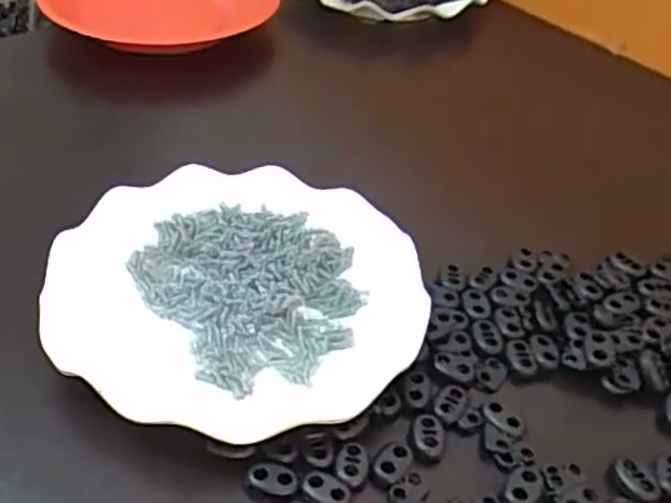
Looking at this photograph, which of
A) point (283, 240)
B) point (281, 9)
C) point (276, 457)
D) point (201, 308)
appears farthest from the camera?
point (281, 9)

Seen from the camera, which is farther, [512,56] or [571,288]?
[512,56]

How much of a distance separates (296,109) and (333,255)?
0.816 feet

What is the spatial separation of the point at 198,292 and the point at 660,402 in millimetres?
223

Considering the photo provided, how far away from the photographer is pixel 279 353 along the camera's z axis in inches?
13.92

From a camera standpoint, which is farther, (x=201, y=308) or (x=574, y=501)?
(x=201, y=308)

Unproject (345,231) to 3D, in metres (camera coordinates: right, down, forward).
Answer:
(0.004, -0.010, 0.406)

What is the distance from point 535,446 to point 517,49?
1.348 ft

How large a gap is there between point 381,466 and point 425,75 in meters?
0.414

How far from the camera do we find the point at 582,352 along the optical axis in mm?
370

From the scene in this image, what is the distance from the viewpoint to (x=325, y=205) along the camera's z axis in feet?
1.376

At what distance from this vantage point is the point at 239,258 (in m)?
0.386

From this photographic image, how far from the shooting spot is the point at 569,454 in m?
0.335

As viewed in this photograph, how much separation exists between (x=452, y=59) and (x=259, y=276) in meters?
0.349

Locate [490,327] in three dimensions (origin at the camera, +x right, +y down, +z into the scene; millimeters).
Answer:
(76, 39, 382)

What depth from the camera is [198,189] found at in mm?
414

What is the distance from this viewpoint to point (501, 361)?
1.209 feet

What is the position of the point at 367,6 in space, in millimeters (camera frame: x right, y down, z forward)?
(24, -204, 646)

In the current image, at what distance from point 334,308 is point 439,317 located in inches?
2.01

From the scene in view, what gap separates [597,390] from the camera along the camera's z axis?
365mm

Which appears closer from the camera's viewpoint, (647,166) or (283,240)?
(283,240)

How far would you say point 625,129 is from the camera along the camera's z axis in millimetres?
649

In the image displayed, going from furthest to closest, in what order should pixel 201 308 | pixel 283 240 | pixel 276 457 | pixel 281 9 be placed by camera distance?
pixel 281 9 → pixel 283 240 → pixel 201 308 → pixel 276 457
